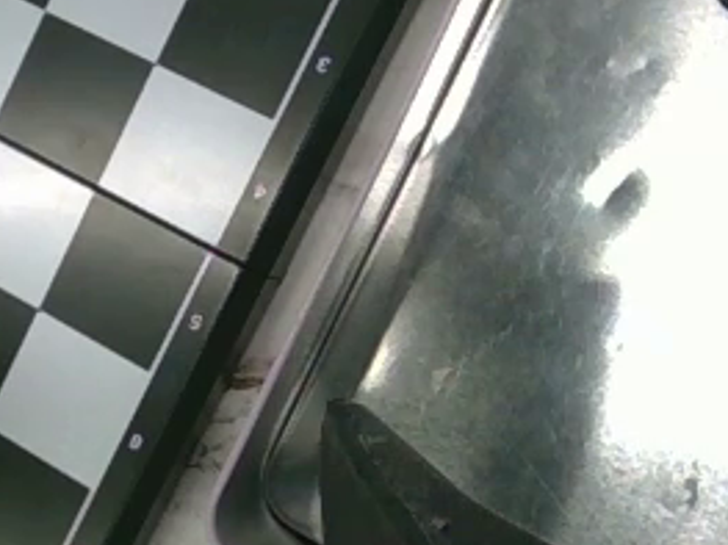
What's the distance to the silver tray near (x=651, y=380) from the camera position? approximately 0.271 m
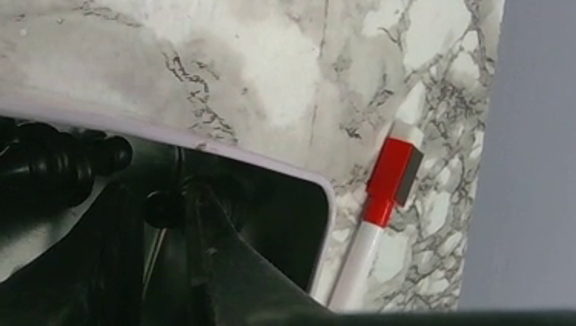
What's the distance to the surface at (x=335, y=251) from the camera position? approximately 0.261 m
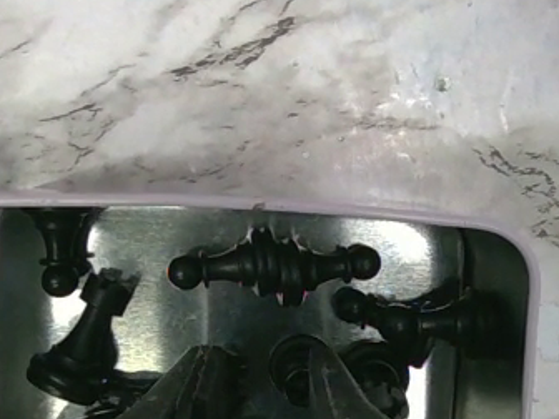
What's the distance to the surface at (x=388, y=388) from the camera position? approximately 0.161 m
